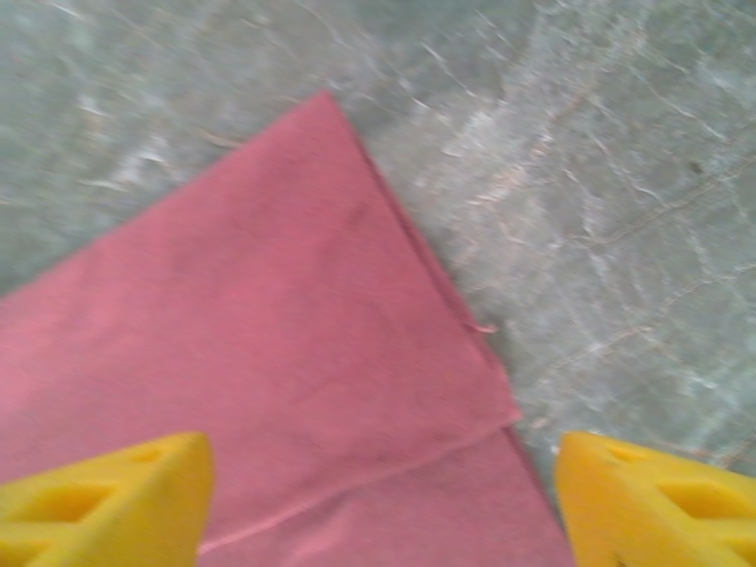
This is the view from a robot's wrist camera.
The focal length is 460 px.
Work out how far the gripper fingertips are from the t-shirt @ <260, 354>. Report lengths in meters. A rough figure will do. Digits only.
0.10

